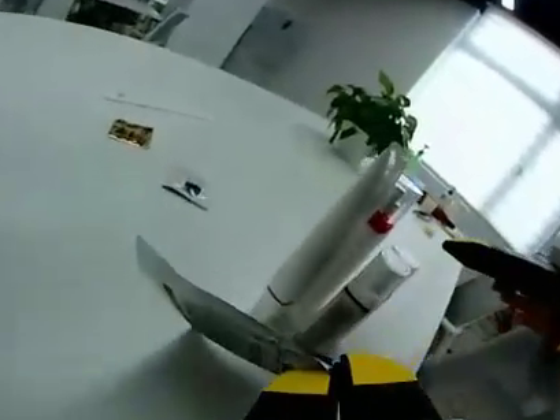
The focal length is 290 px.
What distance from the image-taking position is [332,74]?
8.868ft

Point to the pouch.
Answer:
(207, 307)

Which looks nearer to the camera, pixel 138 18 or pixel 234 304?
pixel 234 304

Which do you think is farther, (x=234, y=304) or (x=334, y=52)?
(x=334, y=52)

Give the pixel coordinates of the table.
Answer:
(22, 237)

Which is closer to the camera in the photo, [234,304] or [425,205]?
[234,304]

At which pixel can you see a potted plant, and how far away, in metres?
(371,114), 0.928 metres

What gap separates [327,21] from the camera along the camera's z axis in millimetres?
2715

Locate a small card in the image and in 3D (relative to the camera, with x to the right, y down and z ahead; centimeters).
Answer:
(132, 133), at (-21.5, -10.9, 36.7)

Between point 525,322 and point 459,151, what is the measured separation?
232.5cm

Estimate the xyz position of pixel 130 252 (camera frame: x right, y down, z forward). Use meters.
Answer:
(-0.132, 0.035, 0.228)

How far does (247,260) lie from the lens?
1.016 feet

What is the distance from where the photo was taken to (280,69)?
3.07 m

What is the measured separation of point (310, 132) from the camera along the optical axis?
1.10m

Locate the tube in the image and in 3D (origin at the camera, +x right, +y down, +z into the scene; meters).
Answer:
[337,237], at (0.041, 0.019, 0.203)

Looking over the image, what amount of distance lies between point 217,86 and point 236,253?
2.375 feet

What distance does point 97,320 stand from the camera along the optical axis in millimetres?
164

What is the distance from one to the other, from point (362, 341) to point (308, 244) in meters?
0.16

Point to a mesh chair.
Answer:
(515, 401)

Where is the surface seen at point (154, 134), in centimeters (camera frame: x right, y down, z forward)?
(-19.5, -11.4, 40.3)

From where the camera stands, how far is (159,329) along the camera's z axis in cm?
19.0

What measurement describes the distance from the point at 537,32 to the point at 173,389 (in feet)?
10.54

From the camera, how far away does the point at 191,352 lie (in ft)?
0.62
